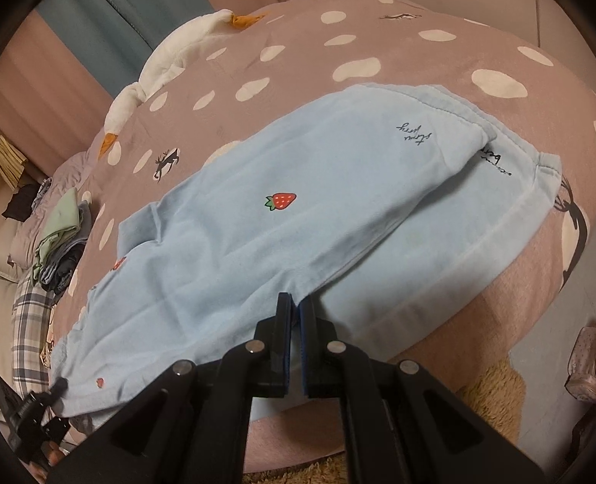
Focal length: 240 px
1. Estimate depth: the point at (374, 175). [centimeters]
around 13.2 cm
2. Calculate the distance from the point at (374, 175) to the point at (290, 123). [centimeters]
around 9.3 cm
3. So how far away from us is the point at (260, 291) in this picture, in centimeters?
around 12.9 cm
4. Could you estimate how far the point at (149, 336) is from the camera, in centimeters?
around 15.1 cm
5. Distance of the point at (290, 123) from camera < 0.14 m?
no
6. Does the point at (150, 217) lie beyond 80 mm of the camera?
yes
